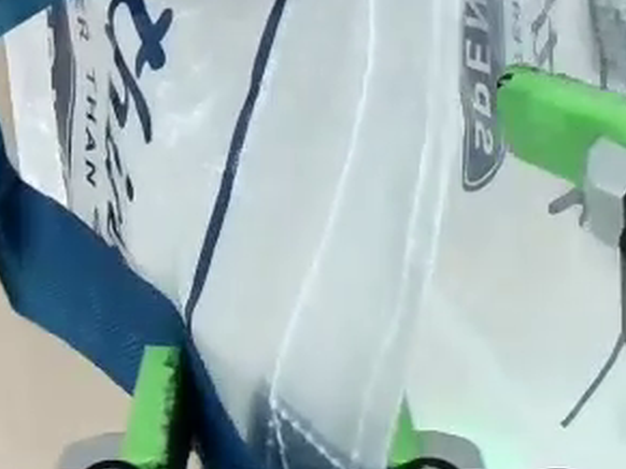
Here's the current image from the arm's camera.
Is the spot at pixel (26, 448) farther from the camera than the spot at pixel (315, 427)? (yes/no)
Answer:
yes
Estimate depth: the spot at pixel (254, 386). In mm, please.
Answer:
123 millimetres
Find the distance between the spot at pixel (424, 5) and the spot at pixel (254, 386). In mm, please.
Answer:
67 millimetres
For the spot at pixel (44, 403) and the spot at pixel (620, 130), whose distance to the camera is larger?
Answer:
the spot at pixel (44, 403)
Judging by depth only, is the spot at pixel (67, 356) nearer to the viewer than the spot at pixel (424, 5)? (yes/no)
Answer:
no
